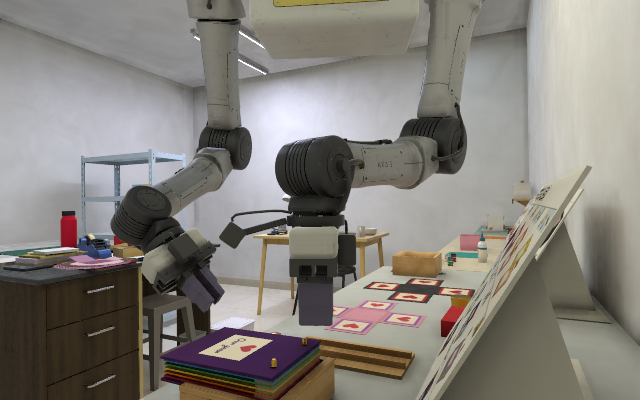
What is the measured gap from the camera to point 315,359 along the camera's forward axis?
0.478 meters

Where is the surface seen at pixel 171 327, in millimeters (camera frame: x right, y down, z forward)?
(-1258, 1080, 3304)

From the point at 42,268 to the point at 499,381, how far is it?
200.5 cm

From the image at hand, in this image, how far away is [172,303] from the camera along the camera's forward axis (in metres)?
2.348

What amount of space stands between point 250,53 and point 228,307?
2636 millimetres

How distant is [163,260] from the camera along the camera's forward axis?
571mm

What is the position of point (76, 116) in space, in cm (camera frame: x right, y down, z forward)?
(-239.7, -82.2, 384.0)

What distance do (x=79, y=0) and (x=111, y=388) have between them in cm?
283.2

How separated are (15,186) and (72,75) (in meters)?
1.208

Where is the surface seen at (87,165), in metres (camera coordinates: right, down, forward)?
(-2.345, -0.348, 3.934)

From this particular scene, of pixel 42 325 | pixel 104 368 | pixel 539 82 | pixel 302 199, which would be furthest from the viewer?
pixel 539 82

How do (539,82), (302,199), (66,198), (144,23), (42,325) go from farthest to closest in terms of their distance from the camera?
(66,198)
(144,23)
(539,82)
(42,325)
(302,199)

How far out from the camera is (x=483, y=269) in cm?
137.5

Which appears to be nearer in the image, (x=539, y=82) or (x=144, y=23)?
(x=539, y=82)

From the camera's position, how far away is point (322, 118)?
445.6 centimetres

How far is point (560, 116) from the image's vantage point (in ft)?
5.011

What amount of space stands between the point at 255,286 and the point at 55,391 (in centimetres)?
329.8

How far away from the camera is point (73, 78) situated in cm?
381.9

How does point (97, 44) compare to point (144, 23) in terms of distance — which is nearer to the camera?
point (144, 23)

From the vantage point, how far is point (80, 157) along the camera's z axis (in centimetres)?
387.0

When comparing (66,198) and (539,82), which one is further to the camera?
(66,198)

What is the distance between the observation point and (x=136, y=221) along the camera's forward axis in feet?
1.942

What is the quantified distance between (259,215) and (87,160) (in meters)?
1.949
